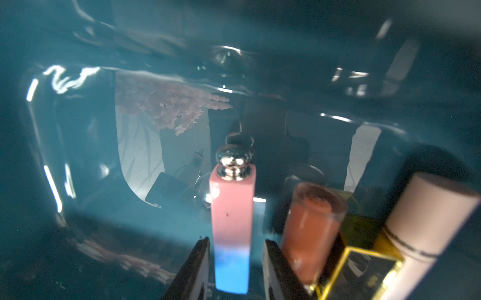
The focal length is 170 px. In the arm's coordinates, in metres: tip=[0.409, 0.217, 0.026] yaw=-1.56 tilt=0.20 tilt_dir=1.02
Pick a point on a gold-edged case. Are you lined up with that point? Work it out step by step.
Gold-edged case: pixel (364, 264)
Spot straight below the gripper: (235, 247)
Gap right in the image: about 0.057 m
Gap up in the image: about 0.012 m, after correcting for the viewing angle (in raw pixels, the point is below the landing spot)
Image right, in the arm's axes = (cos(yaw), sin(yaw)) = (cos(-1.56), sin(-1.56)) = (0.011, -1.000)
Image up, in the arm's axes = (-sin(yaw), cos(yaw)) = (1.000, 0.011)
Move = gap right * image right + gap up * image up = 0.057 * (0.011, -1.000) + 0.012 * (1.000, 0.011) = (0.013, -0.057) m
Target = tip + move = (0.409, 0.217) + (0.013, -0.057) = (0.422, 0.160) m
Length of the move = sqrt(0.013^2 + (-0.057)^2) = 0.058 m
Lined up (within 0.02 m)? 0.058 >= 0.02, so no
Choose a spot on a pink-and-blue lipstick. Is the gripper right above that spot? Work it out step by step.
Pink-and-blue lipstick: pixel (232, 223)
Spot straight below the gripper: (235, 247)
Gap right in the image: about -0.001 m
Gap up in the image: about 0.023 m
Image right, in the arm's axes = (cos(yaw), sin(yaw)) = (cos(-1.56), sin(-1.56)) = (0.011, -1.000)
Image up, in the arm's axes = (-sin(yaw), cos(yaw)) = (1.000, 0.011)
Move = gap right * image right + gap up * image up = -0.001 * (0.011, -1.000) + 0.023 * (1.000, 0.011) = (0.023, 0.001) m
Target = tip + move = (0.409, 0.217) + (0.023, 0.001) = (0.432, 0.218) m
Length of the move = sqrt(0.023^2 + 0.001^2) = 0.023 m
Lined up (within 0.02 m)? 0.023 >= 0.02, so no
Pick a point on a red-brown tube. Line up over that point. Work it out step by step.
Red-brown tube: pixel (312, 228)
Spot straight below the gripper: (235, 247)
Gap right in the image: about 0.035 m
Gap up in the image: about 0.025 m
Image right, in the arm's axes = (cos(yaw), sin(yaw)) = (cos(-1.56), sin(-1.56)) = (0.011, -1.000)
Image up, in the arm's axes = (-sin(yaw), cos(yaw)) = (1.000, 0.011)
Move = gap right * image right + gap up * image up = 0.035 * (0.011, -1.000) + 0.025 * (1.000, 0.011) = (0.025, -0.035) m
Target = tip + move = (0.409, 0.217) + (0.025, -0.035) = (0.434, 0.182) m
Length of the move = sqrt(0.025^2 + (-0.035)^2) = 0.043 m
Lined up before the move (within 0.02 m)? 0.043 >= 0.02, so no
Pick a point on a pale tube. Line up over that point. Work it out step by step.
Pale tube: pixel (426, 220)
Spot straight below the gripper: (235, 247)
Gap right in the image: about 0.076 m
Gap up in the image: about 0.034 m
Image right, in the arm's axes = (cos(yaw), sin(yaw)) = (cos(-1.56), sin(-1.56)) = (0.011, -1.000)
Image up, in the arm's axes = (-sin(yaw), cos(yaw)) = (1.000, 0.011)
Move = gap right * image right + gap up * image up = 0.076 * (0.011, -1.000) + 0.034 * (1.000, 0.011) = (0.035, -0.076) m
Target = tip + move = (0.409, 0.217) + (0.035, -0.076) = (0.444, 0.141) m
Length of the move = sqrt(0.035^2 + (-0.076)^2) = 0.084 m
Lined up before the move (within 0.02 m)? 0.084 >= 0.02, so no
